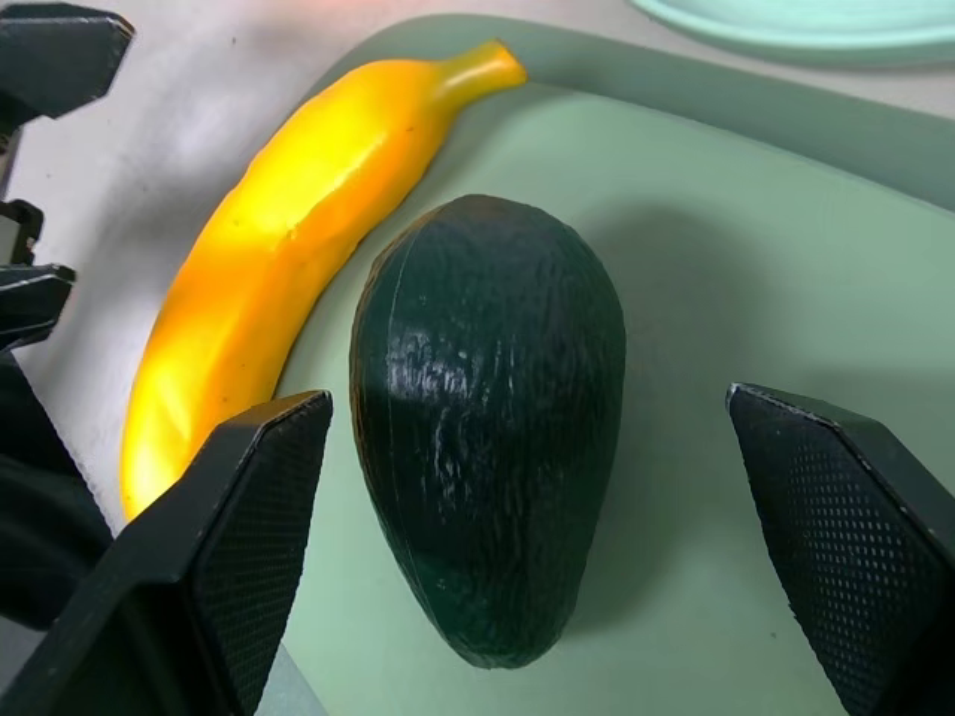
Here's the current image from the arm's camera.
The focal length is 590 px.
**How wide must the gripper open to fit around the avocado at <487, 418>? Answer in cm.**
around 4.7 centimeters

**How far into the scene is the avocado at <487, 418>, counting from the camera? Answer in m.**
around 0.088 meters

